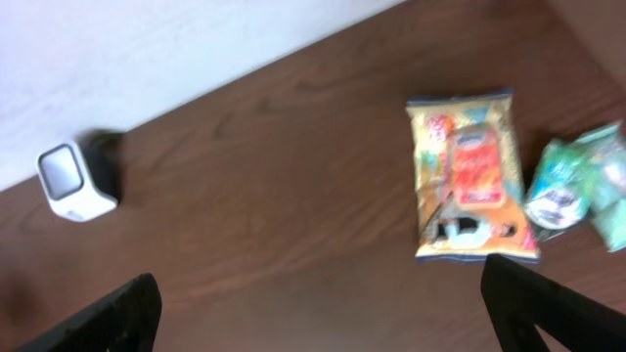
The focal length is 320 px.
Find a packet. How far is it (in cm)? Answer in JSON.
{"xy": [474, 225], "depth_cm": 35.8}
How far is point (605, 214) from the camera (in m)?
0.344
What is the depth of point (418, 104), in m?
0.424
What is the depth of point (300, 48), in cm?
55.5
